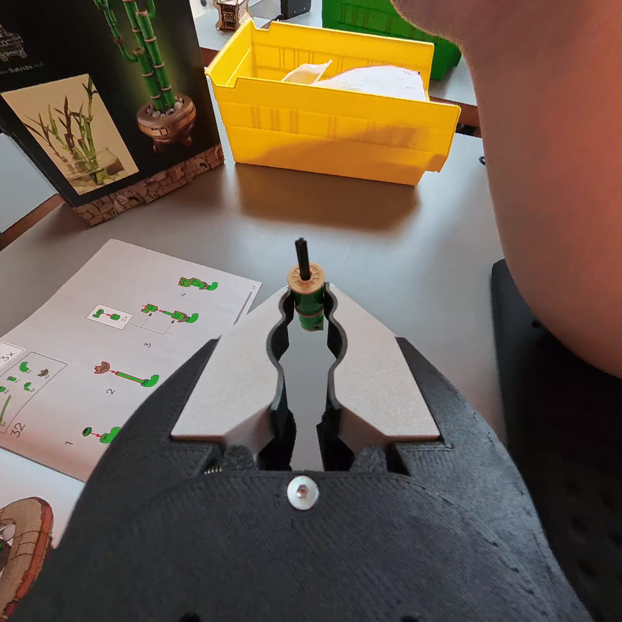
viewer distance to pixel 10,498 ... 6 in
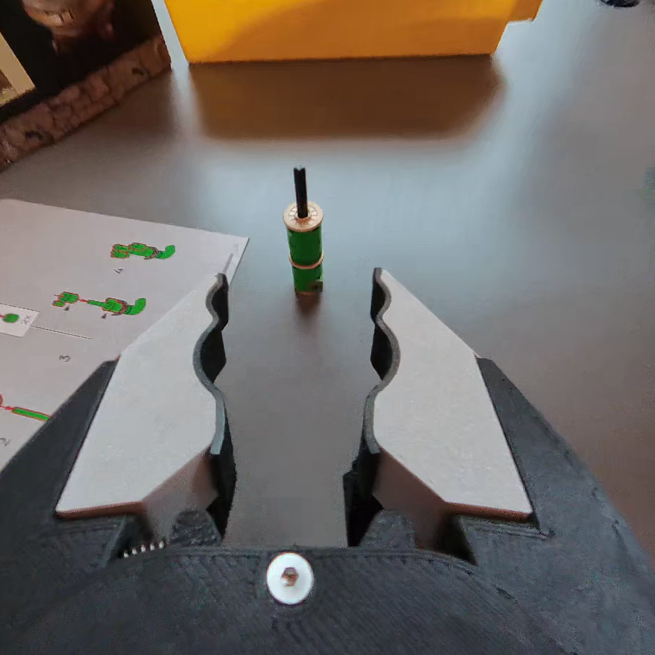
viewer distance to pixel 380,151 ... 11 in
